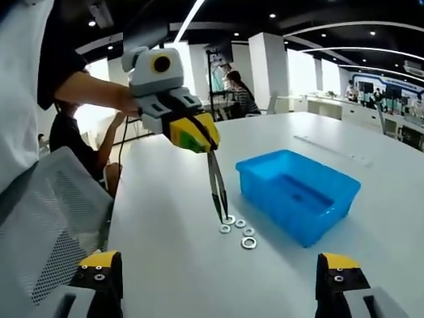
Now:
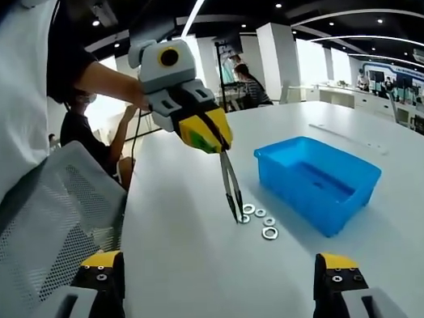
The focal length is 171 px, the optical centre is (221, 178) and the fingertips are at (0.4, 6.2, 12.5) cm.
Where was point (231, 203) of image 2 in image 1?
[217, 203]
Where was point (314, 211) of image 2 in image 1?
[292, 222]
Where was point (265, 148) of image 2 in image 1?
[248, 161]
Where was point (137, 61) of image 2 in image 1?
[130, 64]
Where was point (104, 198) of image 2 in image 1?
[92, 204]
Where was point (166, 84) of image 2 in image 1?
[156, 89]
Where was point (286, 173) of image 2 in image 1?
[267, 186]
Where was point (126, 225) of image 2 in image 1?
[113, 230]
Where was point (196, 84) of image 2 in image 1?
[183, 91]
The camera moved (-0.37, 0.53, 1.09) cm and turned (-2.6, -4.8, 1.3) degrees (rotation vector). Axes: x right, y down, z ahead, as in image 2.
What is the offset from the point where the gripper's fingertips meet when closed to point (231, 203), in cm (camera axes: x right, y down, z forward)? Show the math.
Same point in image 1: (217, 203)
Lens distortion: small
Without the rotation = (217, 203) rotated by (2.6, 4.8, -1.3) degrees = (232, 195)
Shift in y = 195 - 203 = -8 px, too small to triangulate
Depth ~ 19.1 cm
Right of the camera = (x - centre x) * depth / focal length = (231 - 221) * 19.1 / 171 = 1.1 cm
Down from the camera = (y - centre y) * depth / focal length = (203 - 178) * 19.1 / 171 = 2.8 cm
Offset = (right, down, depth) - fingertips = (1.1, 2.8, 19.1) - (0.4, 6.2, 12.5) = (0.7, -3.4, 6.6) cm
If I closed now, would that point be between the fingertips? no
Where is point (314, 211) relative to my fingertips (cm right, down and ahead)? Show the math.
Same point in image 1: (292, 222)
Lens distortion: too large to triangulate
Depth ~ 16.9 cm
Right of the camera ~ 10.4 cm
Down from the camera ~ 3.7 cm
Offset = (right, down, depth) - fingertips = (10.4, 3.7, 16.9) - (0.4, 6.2, 12.5) = (10.0, -2.5, 4.4) cm
If I closed now, would that point be between the fingertips? no
